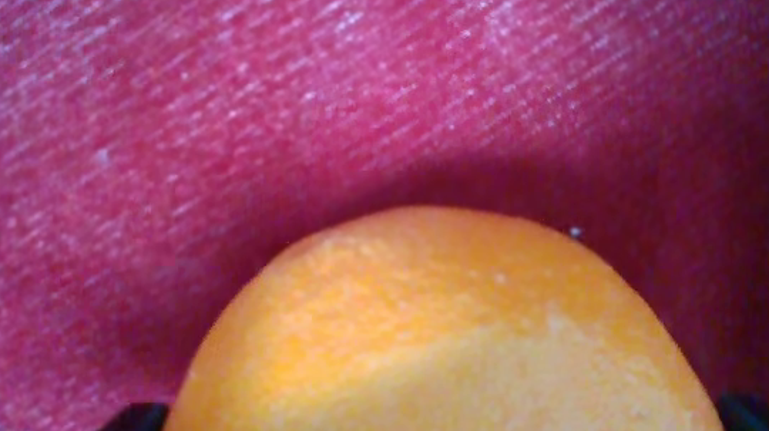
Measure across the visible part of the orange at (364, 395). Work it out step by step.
Actual size ≈ 5.8 cm
Endpoints: (178, 395), (707, 395)
Size in the image = 707 - 178 = 529 px
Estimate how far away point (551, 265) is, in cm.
9.4
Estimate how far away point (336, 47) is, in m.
0.116
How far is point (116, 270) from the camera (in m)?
0.128
